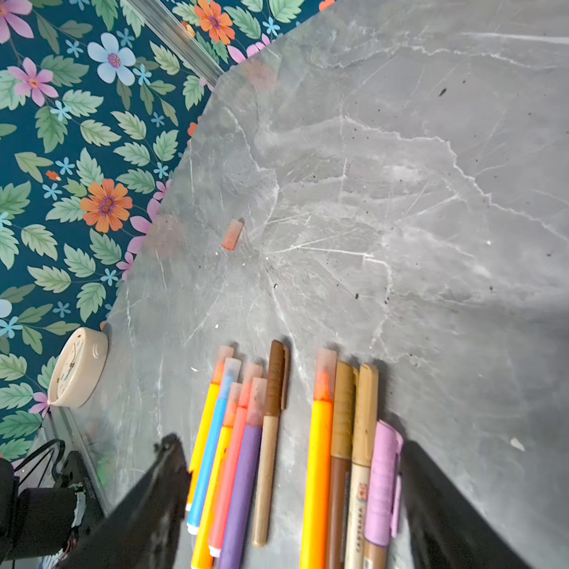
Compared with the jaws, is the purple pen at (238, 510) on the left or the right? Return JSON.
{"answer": "left"}

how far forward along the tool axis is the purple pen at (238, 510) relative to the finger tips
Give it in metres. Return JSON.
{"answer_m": 0.079}

